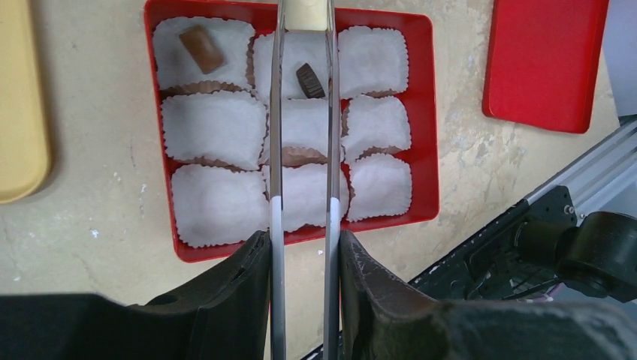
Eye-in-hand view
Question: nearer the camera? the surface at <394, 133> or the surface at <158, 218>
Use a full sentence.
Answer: Of the surface at <394, 133> and the surface at <158, 218>, the shallower in depth is the surface at <158, 218>.

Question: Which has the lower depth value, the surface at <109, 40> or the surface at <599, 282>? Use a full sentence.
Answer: Looking at the surface at <109, 40> and the surface at <599, 282>, the camera sits closer to the surface at <109, 40>.

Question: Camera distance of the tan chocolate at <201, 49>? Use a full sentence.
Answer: Relative to the camera, the tan chocolate at <201, 49> sits at a depth of 27.7 cm.

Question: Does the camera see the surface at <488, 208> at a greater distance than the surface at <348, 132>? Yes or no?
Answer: Yes.

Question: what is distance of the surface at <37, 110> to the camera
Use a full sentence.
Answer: The z-distance from the camera to the surface at <37, 110> is 25.1 cm.

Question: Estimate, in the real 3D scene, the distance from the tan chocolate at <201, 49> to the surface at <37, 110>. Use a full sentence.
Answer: The Euclidean distance from the tan chocolate at <201, 49> to the surface at <37, 110> measures 13.6 cm.

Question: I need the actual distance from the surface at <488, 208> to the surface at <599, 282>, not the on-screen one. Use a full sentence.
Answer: Going straight from the surface at <488, 208> to the surface at <599, 282> covers 13.9 cm.

